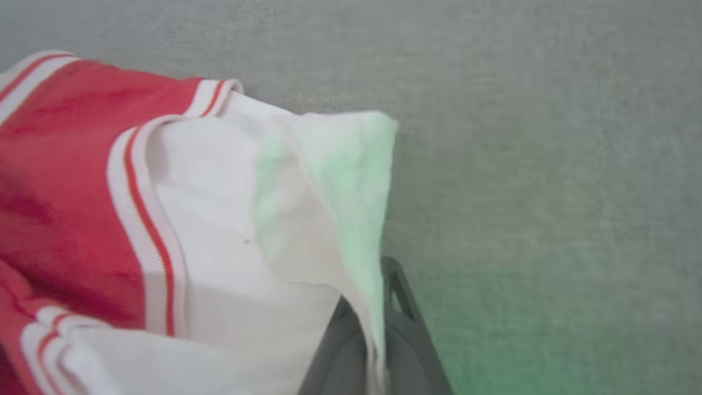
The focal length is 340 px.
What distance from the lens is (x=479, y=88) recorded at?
15.8 centimetres

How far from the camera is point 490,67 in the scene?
162mm

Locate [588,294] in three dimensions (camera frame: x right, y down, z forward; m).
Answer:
(0.089, 0.036, 0.120)

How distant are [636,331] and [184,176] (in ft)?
0.59

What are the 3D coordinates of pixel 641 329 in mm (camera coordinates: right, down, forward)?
(106, 48, 115)

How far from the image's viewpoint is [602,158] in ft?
0.46

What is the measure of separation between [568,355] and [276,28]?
20.3 cm

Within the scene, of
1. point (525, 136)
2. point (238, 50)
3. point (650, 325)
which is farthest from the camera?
point (238, 50)

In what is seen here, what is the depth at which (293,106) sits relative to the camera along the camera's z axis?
0.17m

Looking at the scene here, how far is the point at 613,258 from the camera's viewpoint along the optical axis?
0.12 meters

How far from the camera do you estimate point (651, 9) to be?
16.8 cm

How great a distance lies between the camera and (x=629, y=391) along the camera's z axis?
10.8 cm

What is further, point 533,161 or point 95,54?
point 95,54

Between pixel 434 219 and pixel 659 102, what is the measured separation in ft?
0.40

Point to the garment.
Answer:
(34, 167)

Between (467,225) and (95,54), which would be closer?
(467,225)

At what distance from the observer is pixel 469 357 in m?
0.12
